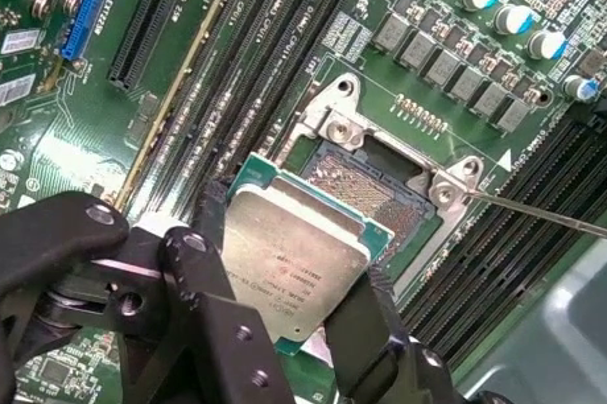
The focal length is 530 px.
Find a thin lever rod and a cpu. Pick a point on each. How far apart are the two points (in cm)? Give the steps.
Thin lever rod: pixel (556, 219), depth ≈ 15.0 cm
Cpu: pixel (298, 256), depth ≈ 14.7 cm
Difference in the image plane ≈ 7.5 cm
Depth difference = 15.0 - 14.7 = 0.3 cm
Distance = sqrt(difference in the image plane^2 + depth difference^2) = sqrt(7.5^2 + 0.3^2) = 7.5 cm
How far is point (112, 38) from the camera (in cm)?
17.3
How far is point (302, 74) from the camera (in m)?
0.177
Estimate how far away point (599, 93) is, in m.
0.178
